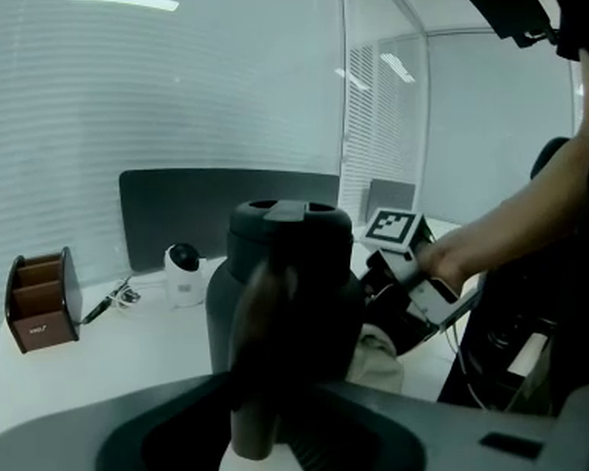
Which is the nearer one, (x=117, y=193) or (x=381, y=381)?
(x=381, y=381)

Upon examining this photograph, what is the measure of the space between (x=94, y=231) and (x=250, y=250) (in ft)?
1.691

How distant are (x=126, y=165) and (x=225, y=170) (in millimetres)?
250

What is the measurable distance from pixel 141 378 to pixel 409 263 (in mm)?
360

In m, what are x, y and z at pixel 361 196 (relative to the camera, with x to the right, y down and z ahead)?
(0.351, -0.204, 1.206)

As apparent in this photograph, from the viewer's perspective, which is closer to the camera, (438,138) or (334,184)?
(334,184)

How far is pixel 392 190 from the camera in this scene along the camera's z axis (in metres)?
1.395

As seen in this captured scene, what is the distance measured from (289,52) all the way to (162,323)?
0.893 m

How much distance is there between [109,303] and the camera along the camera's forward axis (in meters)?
0.348

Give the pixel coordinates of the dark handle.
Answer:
(256, 361)

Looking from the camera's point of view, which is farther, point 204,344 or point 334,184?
point 334,184

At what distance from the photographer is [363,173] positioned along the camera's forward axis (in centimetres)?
116.8

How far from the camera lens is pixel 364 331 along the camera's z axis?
24.5 cm

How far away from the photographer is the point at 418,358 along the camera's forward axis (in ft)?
1.065

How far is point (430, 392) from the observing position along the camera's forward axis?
0.260m

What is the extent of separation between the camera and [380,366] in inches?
9.09

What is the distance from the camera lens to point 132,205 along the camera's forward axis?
43.3 centimetres

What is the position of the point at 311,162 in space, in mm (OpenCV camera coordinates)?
(68, -281, 889)
